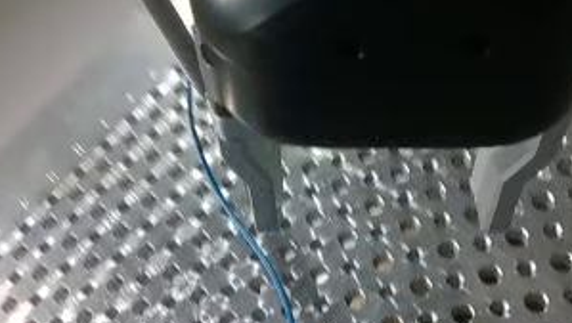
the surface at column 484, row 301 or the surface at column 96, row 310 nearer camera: the surface at column 484, row 301
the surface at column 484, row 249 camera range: 23.7cm
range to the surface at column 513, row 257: 22.8cm
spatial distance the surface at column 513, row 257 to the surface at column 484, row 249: 1.3cm
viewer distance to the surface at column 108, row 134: 33.7cm
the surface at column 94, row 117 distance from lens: 34.7cm
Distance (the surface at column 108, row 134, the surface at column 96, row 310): 10.4cm
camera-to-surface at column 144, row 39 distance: 37.2cm
